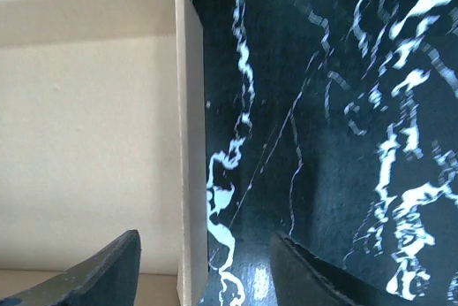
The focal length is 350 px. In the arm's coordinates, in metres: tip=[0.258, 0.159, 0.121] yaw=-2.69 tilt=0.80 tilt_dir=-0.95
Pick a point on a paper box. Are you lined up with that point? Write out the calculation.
Paper box: pixel (62, 85)
Going straight down, the gripper lands at: (231, 208)
Error right in the picture: about -0.126 m
Error up in the picture: about 0.092 m
Picture right, in the arm's axes = (cos(yaw), sin(yaw)) = (cos(-2.69), sin(-2.69)) = (-0.900, -0.436)
Picture up, in the arm's axes = (-sin(yaw), cos(yaw)) = (0.436, -0.900)
Move = error right * picture right + error up * picture up = -0.126 * (-0.900, -0.436) + 0.092 * (0.436, -0.900) = (0.154, -0.028) m
New position = tip + move = (0.258, 0.159) + (0.154, -0.028) = (0.412, 0.131) m
Length of the move = sqrt(0.154^2 + (-0.028)^2) = 0.157 m
Lined up (within 0.02 m)? 0.157 >= 0.02, so no
